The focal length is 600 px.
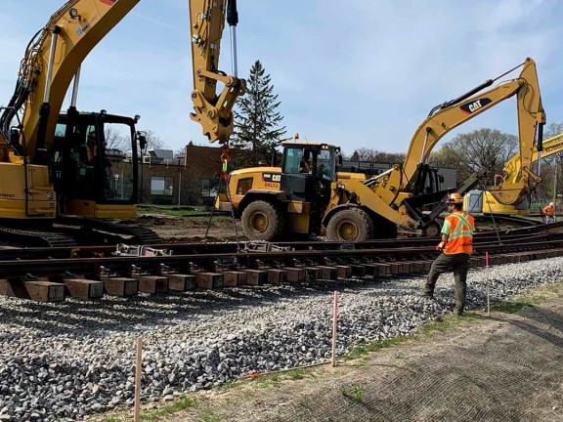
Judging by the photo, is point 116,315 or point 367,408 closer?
point 367,408

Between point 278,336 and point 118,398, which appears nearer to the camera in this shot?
point 118,398

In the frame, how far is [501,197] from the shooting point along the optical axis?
21427 mm

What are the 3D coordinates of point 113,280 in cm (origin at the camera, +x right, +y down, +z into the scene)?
(-216, 90, 792)

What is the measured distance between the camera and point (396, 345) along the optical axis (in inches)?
290

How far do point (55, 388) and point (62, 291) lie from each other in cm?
264

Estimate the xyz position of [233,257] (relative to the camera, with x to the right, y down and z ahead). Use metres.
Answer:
(-0.79, 0.76, 9.91)

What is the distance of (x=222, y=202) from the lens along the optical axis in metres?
17.9

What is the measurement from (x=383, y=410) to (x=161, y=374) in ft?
6.82

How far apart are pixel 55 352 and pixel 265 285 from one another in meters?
4.89

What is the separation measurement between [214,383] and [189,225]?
70.4ft

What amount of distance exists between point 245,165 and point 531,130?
28070mm

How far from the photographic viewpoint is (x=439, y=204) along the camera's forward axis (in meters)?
16.8

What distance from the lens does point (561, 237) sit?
76.3 feet

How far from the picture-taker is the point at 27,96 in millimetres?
12175

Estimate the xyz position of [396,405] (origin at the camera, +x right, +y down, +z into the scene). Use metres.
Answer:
(1.11, 1.88, 5.78)

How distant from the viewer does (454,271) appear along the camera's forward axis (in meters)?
9.15

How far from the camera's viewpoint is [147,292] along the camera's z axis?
838 centimetres

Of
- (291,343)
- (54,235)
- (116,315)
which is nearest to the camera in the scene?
(291,343)

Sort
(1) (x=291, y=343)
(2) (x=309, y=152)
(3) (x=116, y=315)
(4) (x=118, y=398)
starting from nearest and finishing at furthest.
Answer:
1. (4) (x=118, y=398)
2. (1) (x=291, y=343)
3. (3) (x=116, y=315)
4. (2) (x=309, y=152)

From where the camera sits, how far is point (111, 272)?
858cm

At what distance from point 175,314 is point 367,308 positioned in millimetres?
2698
